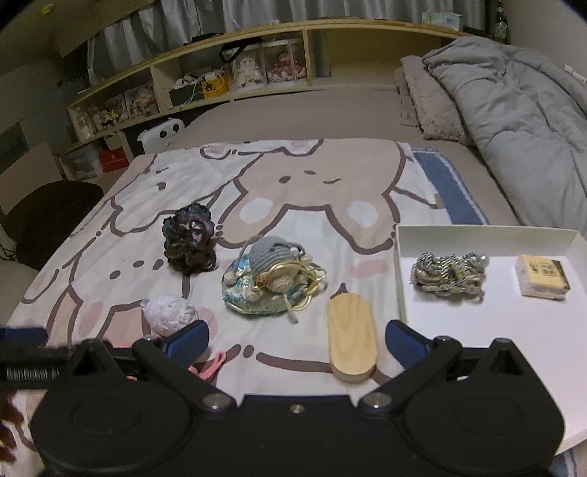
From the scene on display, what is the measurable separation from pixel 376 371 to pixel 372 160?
15.71 inches

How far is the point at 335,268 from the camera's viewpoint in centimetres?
33.3

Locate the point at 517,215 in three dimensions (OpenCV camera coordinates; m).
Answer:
(0.401, -0.073, 0.379)

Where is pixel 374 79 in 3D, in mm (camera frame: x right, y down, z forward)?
(333, -779, 1002)

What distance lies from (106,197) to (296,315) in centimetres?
56.0

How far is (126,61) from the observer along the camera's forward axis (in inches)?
42.52

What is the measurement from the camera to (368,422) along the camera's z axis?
0.05 metres

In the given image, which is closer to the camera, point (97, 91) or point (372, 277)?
point (372, 277)

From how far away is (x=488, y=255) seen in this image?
30.1cm

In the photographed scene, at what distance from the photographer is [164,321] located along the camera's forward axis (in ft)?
0.78

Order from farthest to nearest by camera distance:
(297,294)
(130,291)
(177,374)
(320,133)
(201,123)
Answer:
(201,123)
(320,133)
(130,291)
(297,294)
(177,374)

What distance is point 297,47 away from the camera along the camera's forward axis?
873 millimetres

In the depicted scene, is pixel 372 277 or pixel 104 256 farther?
pixel 104 256

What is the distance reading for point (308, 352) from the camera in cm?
26.0

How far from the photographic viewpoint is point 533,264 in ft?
0.82

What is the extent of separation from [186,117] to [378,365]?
1.28 metres

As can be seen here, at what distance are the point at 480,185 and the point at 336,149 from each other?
0.32 meters
